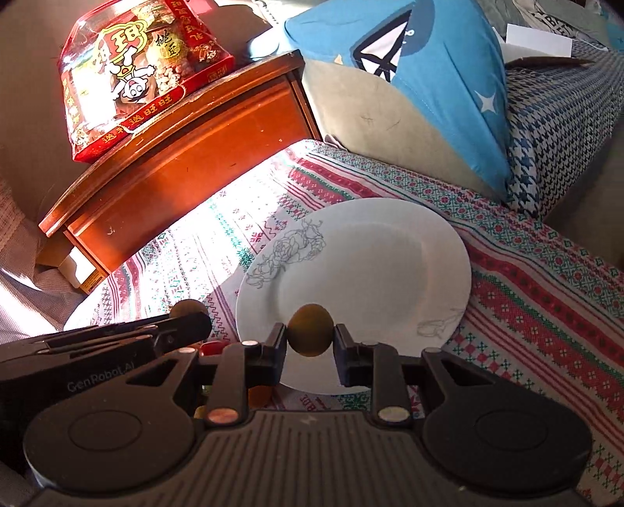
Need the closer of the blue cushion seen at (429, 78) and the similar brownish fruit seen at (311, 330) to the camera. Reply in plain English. The similar brownish fruit, by the look of it.
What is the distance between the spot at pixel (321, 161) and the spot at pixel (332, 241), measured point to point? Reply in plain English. Approximately 17.1 cm.
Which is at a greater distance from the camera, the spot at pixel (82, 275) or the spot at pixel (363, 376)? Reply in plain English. The spot at pixel (82, 275).
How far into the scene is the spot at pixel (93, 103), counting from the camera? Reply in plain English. 39.9 cm from the camera.
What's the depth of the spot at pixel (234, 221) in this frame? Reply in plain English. Somewhere near 38.2 cm.
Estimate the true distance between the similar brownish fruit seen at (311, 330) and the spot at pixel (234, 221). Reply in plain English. 28.2 cm or so.
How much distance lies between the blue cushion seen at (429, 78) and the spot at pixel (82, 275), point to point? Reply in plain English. The distance is about 68.5 cm.
